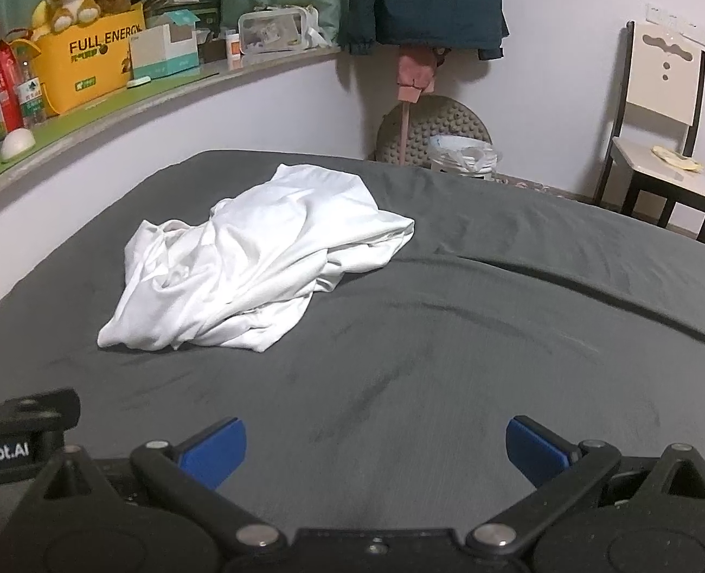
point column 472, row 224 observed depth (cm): 49.2
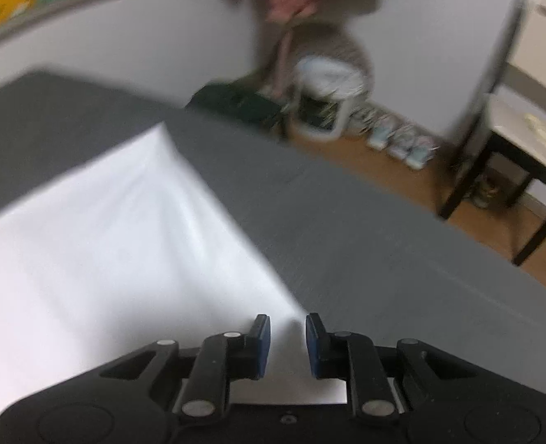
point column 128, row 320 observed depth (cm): 17.6
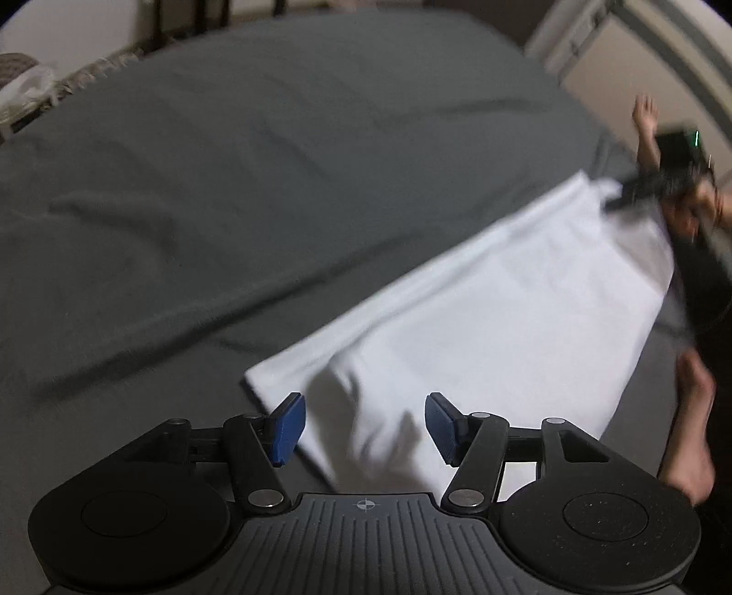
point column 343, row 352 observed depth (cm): 19.3
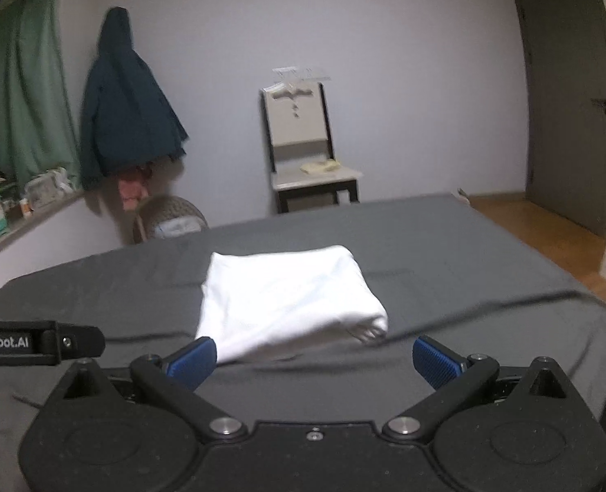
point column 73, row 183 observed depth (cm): 114.7
